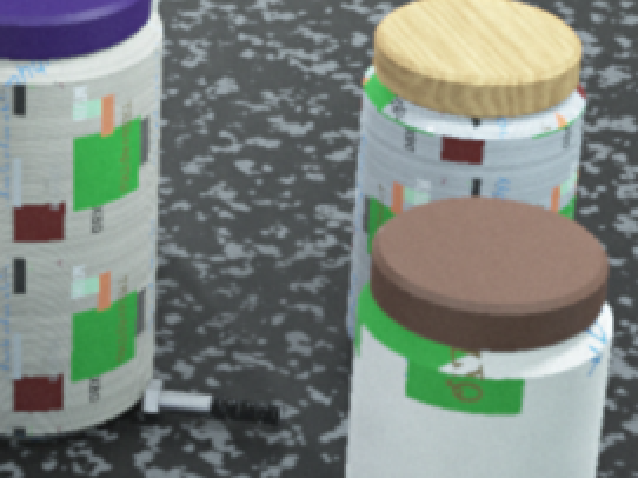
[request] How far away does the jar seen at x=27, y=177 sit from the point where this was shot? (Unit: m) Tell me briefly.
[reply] Looks like 0.851 m.
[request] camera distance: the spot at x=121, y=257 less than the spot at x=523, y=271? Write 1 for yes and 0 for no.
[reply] 0
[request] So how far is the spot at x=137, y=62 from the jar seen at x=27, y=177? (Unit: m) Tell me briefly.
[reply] Somewhere around 0.050 m.
